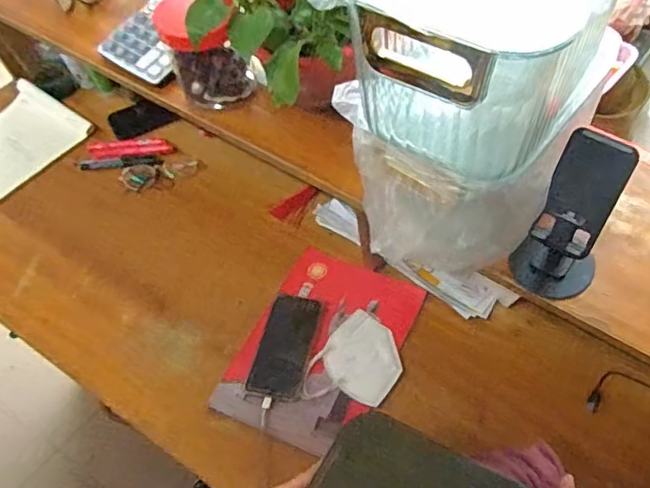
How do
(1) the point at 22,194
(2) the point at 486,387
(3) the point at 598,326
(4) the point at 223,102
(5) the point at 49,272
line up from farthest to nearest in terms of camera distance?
1. (1) the point at 22,194
2. (5) the point at 49,272
3. (4) the point at 223,102
4. (2) the point at 486,387
5. (3) the point at 598,326

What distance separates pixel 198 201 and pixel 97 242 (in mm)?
173

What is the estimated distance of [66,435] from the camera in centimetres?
166.1

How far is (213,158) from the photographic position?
104.2 centimetres

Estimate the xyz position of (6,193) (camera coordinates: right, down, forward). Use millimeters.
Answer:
(-542, -80, 1066)

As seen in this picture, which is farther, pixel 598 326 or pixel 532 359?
pixel 532 359

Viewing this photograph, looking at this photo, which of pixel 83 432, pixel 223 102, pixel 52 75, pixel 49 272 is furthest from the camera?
pixel 83 432

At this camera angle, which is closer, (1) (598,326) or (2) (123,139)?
(1) (598,326)

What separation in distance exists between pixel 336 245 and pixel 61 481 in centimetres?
121.7

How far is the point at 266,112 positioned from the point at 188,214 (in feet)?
0.842

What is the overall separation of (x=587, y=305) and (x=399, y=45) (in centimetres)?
34.1

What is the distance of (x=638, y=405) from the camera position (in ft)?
2.212

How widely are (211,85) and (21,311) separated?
1.494ft

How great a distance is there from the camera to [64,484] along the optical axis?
160.0 centimetres

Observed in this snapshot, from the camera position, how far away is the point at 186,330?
846 millimetres

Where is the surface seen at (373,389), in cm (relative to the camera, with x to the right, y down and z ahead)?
(6.8, 19.9, 73.7)

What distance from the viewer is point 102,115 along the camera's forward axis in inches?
45.40

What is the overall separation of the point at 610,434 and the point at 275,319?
0.487 meters

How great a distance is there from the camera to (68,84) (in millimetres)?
1179

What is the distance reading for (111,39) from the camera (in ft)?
2.947

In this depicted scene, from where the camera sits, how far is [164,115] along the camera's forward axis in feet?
3.650

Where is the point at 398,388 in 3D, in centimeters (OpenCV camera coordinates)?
(10.3, 19.9, 73.7)

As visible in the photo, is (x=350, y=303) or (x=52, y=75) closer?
(x=350, y=303)
